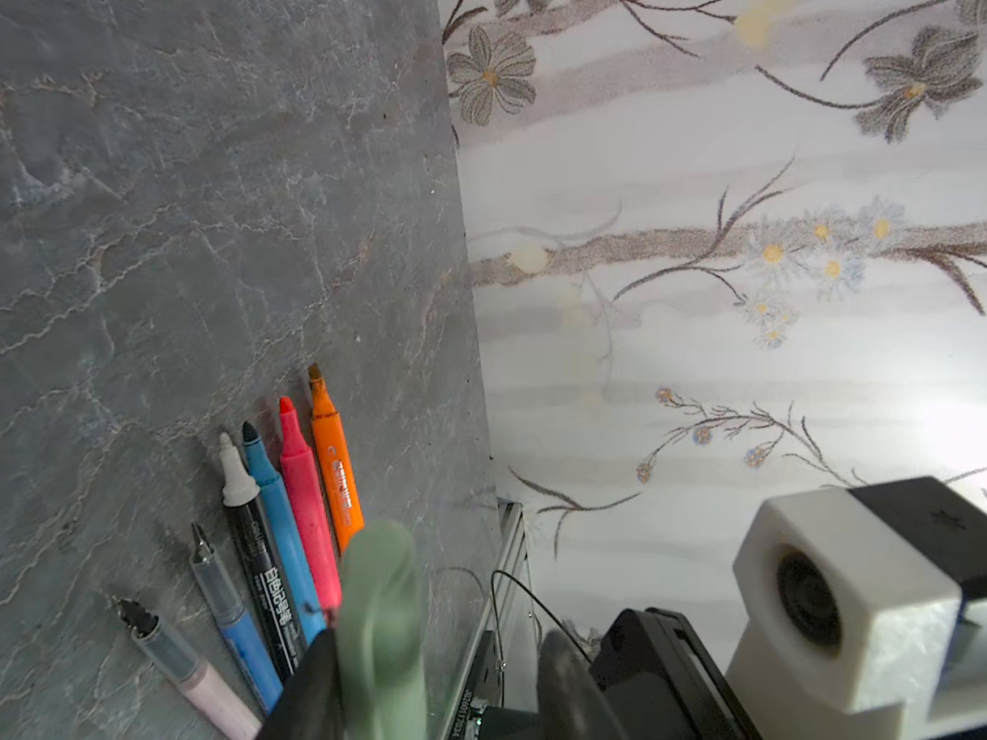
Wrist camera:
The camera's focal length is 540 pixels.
how much to nudge the hand left or right for the pale green stubby pen cap at (375, 660)
No need to be exact.
-> 0.01 meters left
Along the tool's pointing axis, how far past the tip is the white cap at (240, 491)?
A. 0.05 meters B. 0.46 meters C. 0.11 meters D. 0.22 meters
-> C
Is the target, the white cap at (240, 491), left or right of where the fingers are?
A. right B. left
-> B
